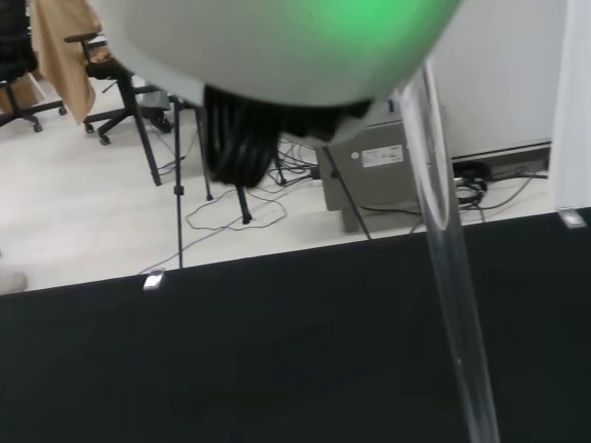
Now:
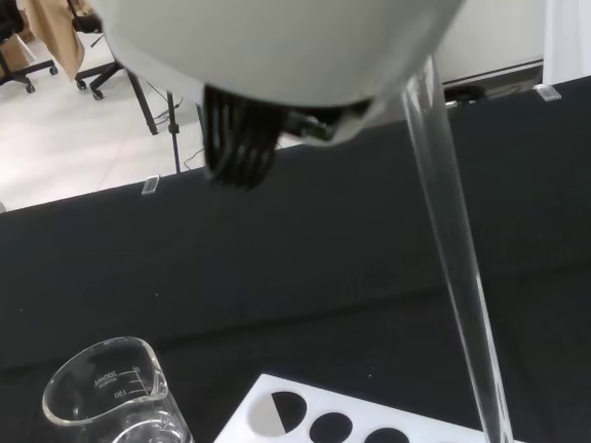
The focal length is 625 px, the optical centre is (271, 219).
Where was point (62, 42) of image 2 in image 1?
[73, 86]
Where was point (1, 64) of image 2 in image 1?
[11, 100]
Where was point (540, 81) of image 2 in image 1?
[545, 166]
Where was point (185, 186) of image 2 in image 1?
[187, 283]
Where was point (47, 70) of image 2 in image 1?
[56, 110]
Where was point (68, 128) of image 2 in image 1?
[71, 172]
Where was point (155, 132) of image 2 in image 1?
[159, 183]
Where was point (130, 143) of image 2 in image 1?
[133, 192]
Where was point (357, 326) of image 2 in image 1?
out of view
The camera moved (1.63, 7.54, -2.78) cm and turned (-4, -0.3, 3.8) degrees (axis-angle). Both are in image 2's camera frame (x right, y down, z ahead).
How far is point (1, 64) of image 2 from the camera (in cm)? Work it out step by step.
Same point in image 1: (11, 100)
Lens distortion: small
Corrected for the turn = (11, 100) rotated by (4, 0.3, -3.8) degrees = (2, 72)
Shift in y = 72 - 64 = 8 px, too small to triangulate
Depth by eye ≈ 499.0 cm
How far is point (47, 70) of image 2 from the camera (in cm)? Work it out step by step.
Same point in image 1: (56, 110)
Lens distortion: small
Corrected for the turn = (56, 110) rotated by (4, 0.3, -3.8) degrees = (48, 79)
Shift in y = 79 - 70 = 9 px, too small to triangulate
Depth by eye ≈ 513.7 cm
